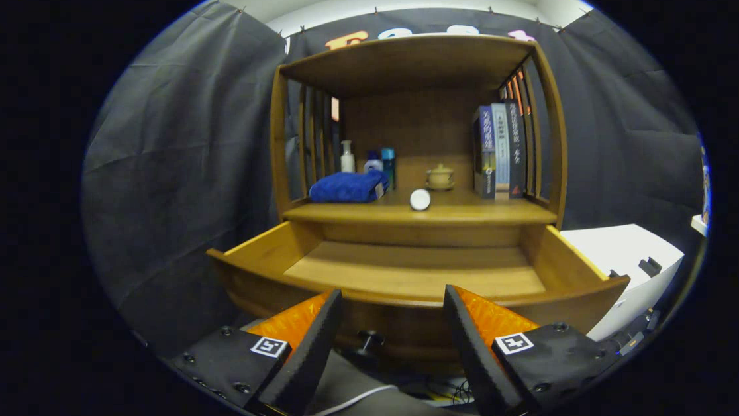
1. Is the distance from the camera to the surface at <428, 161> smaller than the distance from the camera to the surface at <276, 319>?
No.
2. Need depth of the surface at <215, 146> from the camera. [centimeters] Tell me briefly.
About 63.9 centimetres.
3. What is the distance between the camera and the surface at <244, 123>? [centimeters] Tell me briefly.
Maybe 72.7 centimetres.
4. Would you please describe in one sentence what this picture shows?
A two-fingered gripper faces a wooden cabinet with an open, empty drawer and a shelf holding books, bottles, a folded blue cloth and a small lidded pot, with dark fabric hanging around it.
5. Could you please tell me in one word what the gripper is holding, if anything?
Nothing
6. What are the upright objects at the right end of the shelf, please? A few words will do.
A row of books
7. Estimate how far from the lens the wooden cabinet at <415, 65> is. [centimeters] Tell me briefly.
34.3 centimetres.
